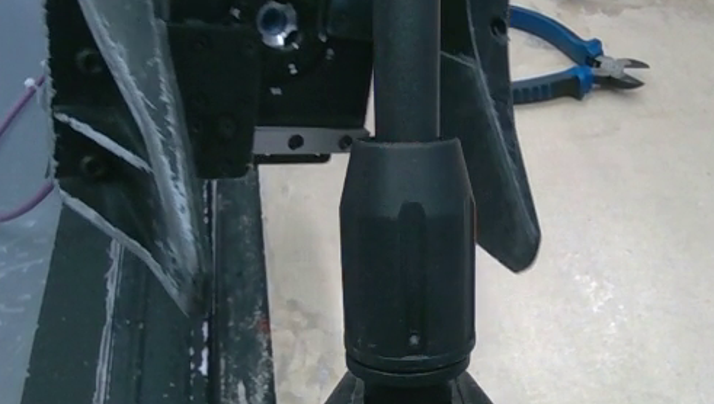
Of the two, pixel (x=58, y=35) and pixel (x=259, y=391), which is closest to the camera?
pixel (x=58, y=35)
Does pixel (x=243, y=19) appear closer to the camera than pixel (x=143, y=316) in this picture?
yes
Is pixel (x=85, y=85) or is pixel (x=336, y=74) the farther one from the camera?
pixel (x=336, y=74)
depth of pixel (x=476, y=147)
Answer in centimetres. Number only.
20
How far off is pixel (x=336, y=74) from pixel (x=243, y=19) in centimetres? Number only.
4
